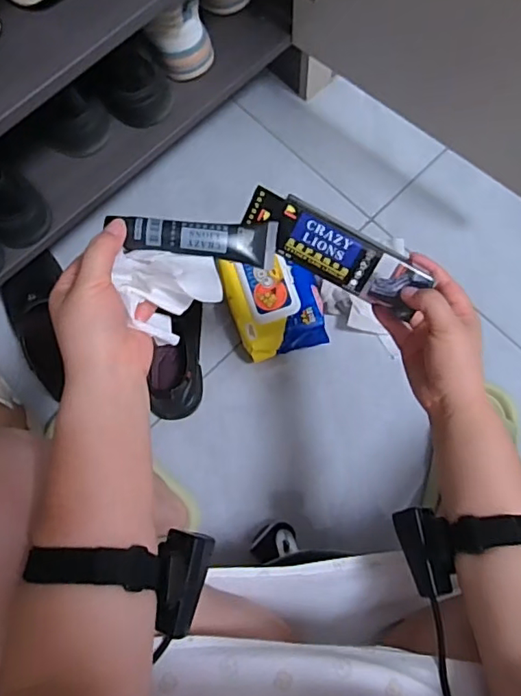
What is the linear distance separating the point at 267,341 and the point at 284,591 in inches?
13.58

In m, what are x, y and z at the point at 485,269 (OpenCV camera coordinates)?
(0.359, -0.125, 0.873)

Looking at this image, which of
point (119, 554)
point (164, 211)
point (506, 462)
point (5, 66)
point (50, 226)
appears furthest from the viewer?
point (164, 211)

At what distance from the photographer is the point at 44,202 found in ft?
2.40

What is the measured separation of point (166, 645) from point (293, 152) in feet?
2.60

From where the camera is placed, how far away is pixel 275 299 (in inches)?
30.96

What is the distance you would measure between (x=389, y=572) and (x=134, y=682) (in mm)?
283

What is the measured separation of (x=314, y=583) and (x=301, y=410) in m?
0.32

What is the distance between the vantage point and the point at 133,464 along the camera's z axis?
0.37 m

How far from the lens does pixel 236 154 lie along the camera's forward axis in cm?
94.9

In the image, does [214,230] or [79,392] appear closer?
[79,392]

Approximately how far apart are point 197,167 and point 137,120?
0.17 meters

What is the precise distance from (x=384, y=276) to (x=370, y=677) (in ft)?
1.02

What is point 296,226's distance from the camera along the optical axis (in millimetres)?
474

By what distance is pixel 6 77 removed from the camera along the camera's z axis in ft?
1.89

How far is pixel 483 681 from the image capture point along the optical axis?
394mm

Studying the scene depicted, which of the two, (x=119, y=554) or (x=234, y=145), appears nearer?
(x=119, y=554)

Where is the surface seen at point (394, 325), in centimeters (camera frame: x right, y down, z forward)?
(12.6, -2.2, 51.6)

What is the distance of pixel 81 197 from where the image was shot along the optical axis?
30.43 inches

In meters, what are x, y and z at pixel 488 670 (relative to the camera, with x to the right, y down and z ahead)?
(0.162, 0.229, 0.389)

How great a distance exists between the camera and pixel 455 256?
887mm

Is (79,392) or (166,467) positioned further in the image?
(166,467)

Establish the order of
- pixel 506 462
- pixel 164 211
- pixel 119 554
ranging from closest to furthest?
pixel 119 554, pixel 506 462, pixel 164 211
